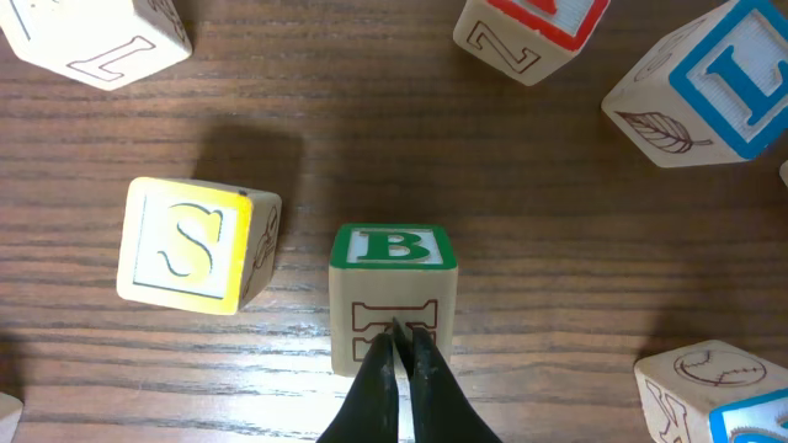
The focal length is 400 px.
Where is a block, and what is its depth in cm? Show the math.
Position in the image: (201, 225)
Endpoints: (123, 235), (274, 256)
Size in pixels = sqrt((274 - 123)**2 + (256 - 235)**2) = 152 px
True size ~ 3.9 cm
Depth = focal length * true size / size in pixels = 400 * 3.9 / 152 = 10.3 cm
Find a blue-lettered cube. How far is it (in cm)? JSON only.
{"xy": [712, 388], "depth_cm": 10.7}
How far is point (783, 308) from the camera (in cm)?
13.0
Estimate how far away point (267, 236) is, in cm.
11.3
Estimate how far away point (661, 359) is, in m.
0.126
